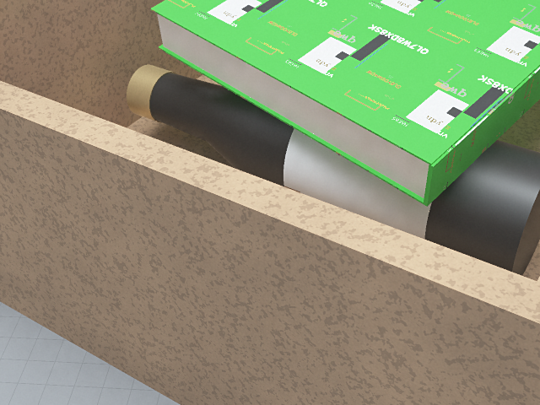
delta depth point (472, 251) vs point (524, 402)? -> 13.3 centimeters
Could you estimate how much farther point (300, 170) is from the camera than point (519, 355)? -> 17.5 centimeters
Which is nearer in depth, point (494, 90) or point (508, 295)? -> point (508, 295)
